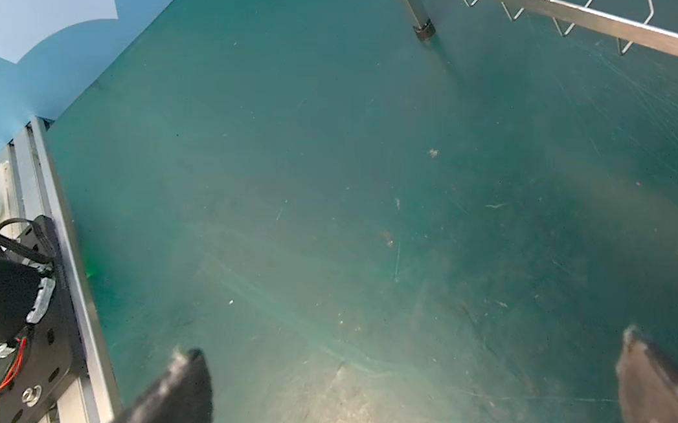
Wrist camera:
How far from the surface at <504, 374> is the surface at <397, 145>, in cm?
Looks like 15.6 cm.
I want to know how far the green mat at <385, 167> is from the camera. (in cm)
The green mat at <385, 167> sits about 31.3 cm away.
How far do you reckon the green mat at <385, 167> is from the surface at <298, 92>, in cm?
My estimate is 13.0 cm.
